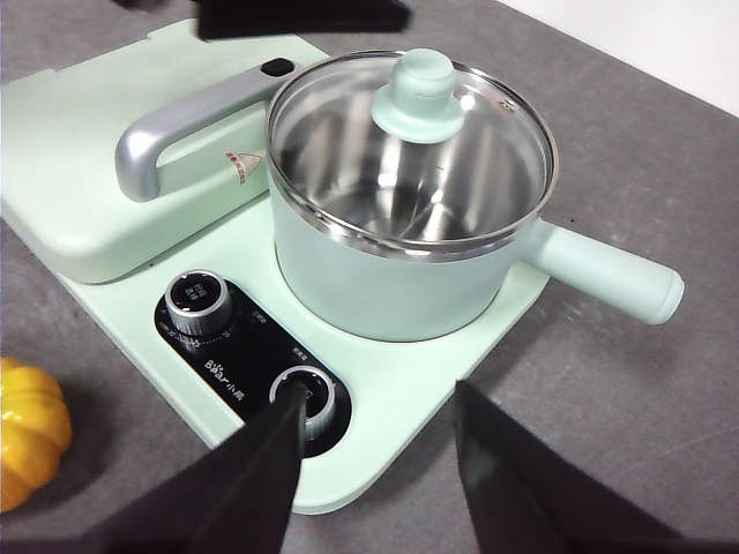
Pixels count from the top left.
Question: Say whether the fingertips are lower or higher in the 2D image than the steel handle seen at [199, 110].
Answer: The fingertips are lower in the 2D image.

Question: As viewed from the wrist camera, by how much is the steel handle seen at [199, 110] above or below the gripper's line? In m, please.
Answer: For the arm to point straight at the steel handle seen at [199, 110], its up/down shift in the gripper's own frame is 0.052 m up.

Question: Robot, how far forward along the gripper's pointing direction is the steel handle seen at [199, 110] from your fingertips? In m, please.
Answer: The forward distance from the fingertips along the tool axis to the steel handle seen at [199, 110] is 0.215 m.

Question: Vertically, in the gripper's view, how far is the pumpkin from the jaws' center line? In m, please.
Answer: For the arm to point straight at the pumpkin, its up/down shift in the gripper's own frame is 0.096 m down.

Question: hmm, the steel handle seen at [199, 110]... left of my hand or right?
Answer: In the photo, the steel handle seen at [199, 110] is found to the left of the gripper.

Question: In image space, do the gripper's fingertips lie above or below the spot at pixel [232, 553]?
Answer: The gripper's fingertips appear above the spot at pixel [232, 553] in the frame.

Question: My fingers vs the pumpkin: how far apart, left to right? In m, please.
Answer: Taken left-right from the claw, the pumpkin is located 0.175 m to the left.

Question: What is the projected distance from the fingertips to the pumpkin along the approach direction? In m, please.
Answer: The approach-axis offset between the TCP and the pumpkin is 0.117 m.

